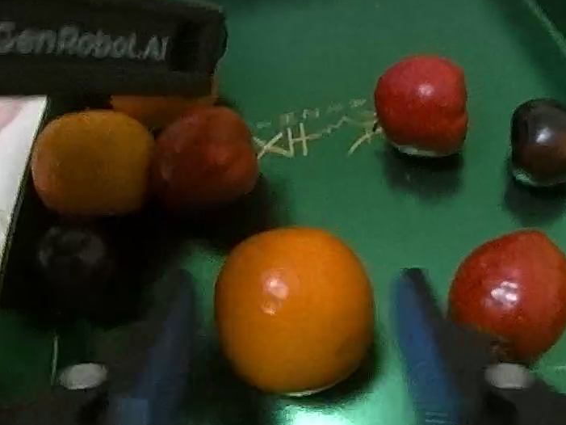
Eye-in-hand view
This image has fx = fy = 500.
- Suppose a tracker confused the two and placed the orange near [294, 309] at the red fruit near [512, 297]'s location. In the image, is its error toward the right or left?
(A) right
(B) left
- (A) right
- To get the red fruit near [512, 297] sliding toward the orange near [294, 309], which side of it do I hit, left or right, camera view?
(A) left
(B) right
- (B) right
